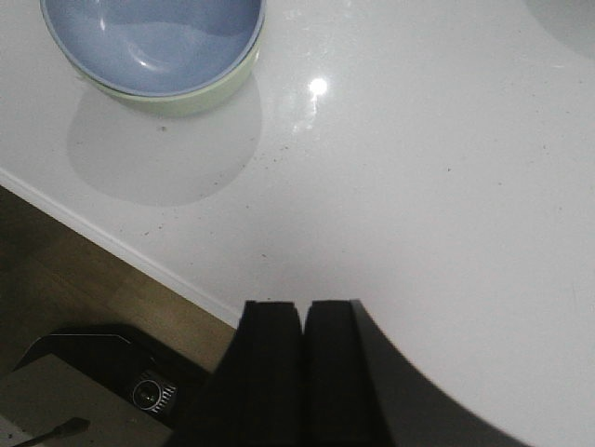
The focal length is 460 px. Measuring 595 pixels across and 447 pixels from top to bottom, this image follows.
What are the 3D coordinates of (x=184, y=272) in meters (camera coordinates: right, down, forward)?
(-0.073, 0.040, 0.306)

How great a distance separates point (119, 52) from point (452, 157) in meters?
0.251

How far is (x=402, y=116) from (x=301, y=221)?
11.2cm

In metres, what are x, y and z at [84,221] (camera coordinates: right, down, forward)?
(-0.144, 0.006, 0.315)

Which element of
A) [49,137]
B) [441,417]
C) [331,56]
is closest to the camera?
[441,417]

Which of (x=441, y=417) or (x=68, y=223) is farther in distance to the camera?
(x=68, y=223)

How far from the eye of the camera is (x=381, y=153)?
0.337 metres

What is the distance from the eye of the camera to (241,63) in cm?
28.8

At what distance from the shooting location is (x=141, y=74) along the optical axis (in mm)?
331

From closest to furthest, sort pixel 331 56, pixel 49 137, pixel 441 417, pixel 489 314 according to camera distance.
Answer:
pixel 441 417
pixel 489 314
pixel 49 137
pixel 331 56

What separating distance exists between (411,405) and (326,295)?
9.08 inches

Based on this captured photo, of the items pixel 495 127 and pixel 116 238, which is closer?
pixel 116 238

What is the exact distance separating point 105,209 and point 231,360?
0.260m

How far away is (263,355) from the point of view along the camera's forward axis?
0.089 metres

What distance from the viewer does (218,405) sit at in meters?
0.076

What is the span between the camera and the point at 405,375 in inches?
3.28

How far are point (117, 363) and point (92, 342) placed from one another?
68 mm

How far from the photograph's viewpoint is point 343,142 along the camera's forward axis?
339 mm

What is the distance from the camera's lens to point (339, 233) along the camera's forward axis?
0.318 metres

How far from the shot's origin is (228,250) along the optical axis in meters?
0.312

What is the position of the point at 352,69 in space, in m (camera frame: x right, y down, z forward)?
(0.046, -0.112, 0.358)

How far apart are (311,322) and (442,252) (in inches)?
9.19

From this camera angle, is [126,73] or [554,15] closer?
[126,73]
